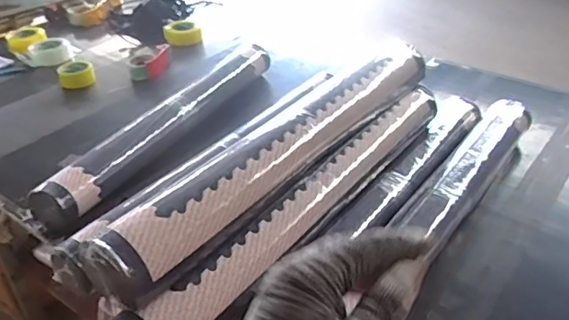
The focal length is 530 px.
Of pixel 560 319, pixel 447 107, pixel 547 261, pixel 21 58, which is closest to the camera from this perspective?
pixel 560 319

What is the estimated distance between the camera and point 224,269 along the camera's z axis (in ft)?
2.400

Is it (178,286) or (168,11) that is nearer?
(178,286)

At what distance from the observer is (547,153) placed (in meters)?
1.241

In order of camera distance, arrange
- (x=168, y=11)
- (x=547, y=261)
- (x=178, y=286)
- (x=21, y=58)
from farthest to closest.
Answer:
(x=168, y=11) > (x=21, y=58) > (x=547, y=261) > (x=178, y=286)

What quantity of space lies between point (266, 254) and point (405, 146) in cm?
42.5

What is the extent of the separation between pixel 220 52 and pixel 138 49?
1.363ft

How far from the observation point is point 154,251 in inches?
25.73

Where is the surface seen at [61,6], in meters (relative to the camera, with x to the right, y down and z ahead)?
(-0.953, -0.657, 2.261)

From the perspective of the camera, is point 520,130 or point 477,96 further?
point 477,96

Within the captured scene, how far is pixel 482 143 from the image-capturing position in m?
1.106

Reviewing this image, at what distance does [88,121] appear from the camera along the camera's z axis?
1425 mm

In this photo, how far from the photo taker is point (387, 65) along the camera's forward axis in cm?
106.2

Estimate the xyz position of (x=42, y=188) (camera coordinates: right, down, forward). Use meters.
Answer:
(-0.462, 0.054, 1.011)

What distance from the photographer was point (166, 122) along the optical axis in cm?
126.2

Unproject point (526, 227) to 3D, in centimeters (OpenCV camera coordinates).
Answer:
(48.0, 13.4, 105.1)

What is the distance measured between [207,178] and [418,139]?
0.521m

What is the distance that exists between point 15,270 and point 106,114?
0.701 metres

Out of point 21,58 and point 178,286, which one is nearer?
point 178,286

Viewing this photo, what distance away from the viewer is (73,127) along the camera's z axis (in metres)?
1.402

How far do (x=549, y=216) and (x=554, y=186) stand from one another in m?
0.108

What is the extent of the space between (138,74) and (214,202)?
1.045 m

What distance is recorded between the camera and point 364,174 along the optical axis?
3.190ft
